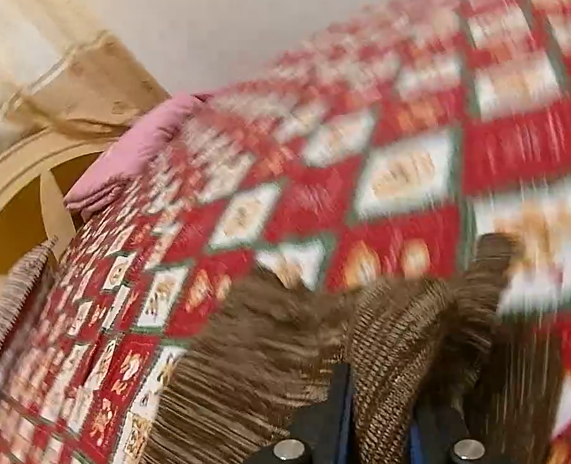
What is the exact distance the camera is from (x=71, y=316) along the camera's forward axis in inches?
28.70

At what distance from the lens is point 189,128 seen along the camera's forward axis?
1.315 meters

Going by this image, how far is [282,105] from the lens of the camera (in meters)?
0.685

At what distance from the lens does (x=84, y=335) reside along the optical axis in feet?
1.947

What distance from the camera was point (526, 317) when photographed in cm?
14.6

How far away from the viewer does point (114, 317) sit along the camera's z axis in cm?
52.7

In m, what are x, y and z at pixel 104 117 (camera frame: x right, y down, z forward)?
(-0.944, -0.584, 1.770)

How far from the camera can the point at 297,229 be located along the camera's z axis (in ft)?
1.094

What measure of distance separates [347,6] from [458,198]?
1877 mm

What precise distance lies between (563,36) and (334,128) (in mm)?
283

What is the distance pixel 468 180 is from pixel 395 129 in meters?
0.133

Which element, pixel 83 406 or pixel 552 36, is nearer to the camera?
pixel 552 36

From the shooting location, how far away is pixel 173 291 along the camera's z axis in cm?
41.8

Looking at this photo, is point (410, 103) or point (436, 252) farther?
point (410, 103)

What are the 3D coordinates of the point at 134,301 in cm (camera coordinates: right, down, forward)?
(-20.3, 8.4, 48.1)

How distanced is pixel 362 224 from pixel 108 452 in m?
0.314

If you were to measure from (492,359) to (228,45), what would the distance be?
2.167 m

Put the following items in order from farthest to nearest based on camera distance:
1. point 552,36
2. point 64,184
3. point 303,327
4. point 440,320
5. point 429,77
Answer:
point 64,184, point 429,77, point 552,36, point 303,327, point 440,320

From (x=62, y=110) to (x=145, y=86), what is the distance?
0.539 metres

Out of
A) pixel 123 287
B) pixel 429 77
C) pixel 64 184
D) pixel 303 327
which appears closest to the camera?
pixel 303 327

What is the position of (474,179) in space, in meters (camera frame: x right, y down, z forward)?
(0.123, -0.037, 0.234)

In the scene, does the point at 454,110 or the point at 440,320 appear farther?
the point at 454,110

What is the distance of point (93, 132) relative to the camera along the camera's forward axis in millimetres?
1726
